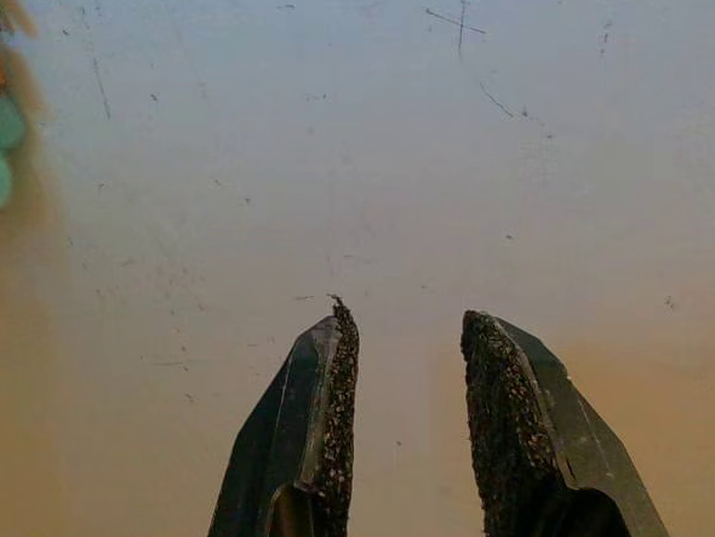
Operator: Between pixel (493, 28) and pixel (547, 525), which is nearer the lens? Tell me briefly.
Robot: Looks like pixel (547, 525).
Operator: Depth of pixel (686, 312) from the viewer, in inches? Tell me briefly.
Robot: Around 7.4 inches.
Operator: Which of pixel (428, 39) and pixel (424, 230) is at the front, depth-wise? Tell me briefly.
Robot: Pixel (428, 39), I think.
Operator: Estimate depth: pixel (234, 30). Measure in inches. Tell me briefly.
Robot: About 7.5 inches from the camera.
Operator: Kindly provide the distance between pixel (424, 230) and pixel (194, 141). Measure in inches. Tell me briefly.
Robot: ~4.1 inches
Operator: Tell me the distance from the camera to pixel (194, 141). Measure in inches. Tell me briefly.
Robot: Around 8.3 inches.
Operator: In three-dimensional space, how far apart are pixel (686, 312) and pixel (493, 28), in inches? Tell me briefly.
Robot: Somewhere around 5.1 inches.
